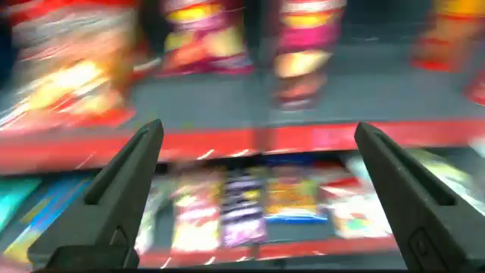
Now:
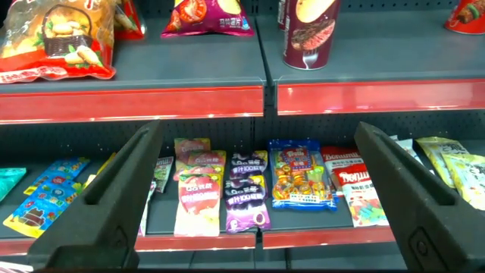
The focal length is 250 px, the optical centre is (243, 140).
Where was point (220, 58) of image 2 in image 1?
[217, 97]
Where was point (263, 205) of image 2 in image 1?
[257, 219]
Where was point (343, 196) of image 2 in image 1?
[333, 210]
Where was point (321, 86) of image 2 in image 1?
[307, 128]
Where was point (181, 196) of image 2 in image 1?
[181, 212]
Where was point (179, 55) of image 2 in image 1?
[180, 94]
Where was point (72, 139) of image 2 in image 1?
hidden
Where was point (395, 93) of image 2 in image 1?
hidden
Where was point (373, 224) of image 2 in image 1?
[361, 235]
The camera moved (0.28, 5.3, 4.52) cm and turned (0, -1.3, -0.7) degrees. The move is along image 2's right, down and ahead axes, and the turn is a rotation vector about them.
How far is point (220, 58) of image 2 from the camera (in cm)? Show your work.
Match in image 1: (217, 97)
Lens distortion: small
Without the rotation = (217, 97) rotated by (0, 1.3, 0.7) degrees = (223, 97)
Shift in y = 97 - 58 = 39 px
Pixels from centre = 97 - 140 = -43 px
Depth = (focal length · move down - pixels from centre · move ahead) / shift = (250 · 5.3 - (-43) · 4.52) / 39 = (1325 - (-194.36)) / 39 = 1519.36 / 39 = 39.0 cm
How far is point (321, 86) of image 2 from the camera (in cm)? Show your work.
Match in image 1: (307, 128)
Lens distortion: small
Without the rotation = (307, 128) rotated by (0, 1.3, 0.7) degrees = (313, 129)
Shift in y = 129 - 86 = 43 px
Pixels from centre = 129 - 140 = -11 px
Depth = (focal length · move down - pixels from centre · move ahead) / shift = (250 · 5.3 - (-11) · 4.52) / 43 = (1325 - (-49.72)) / 43 = 1374.72 / 43 = 32.0 cm
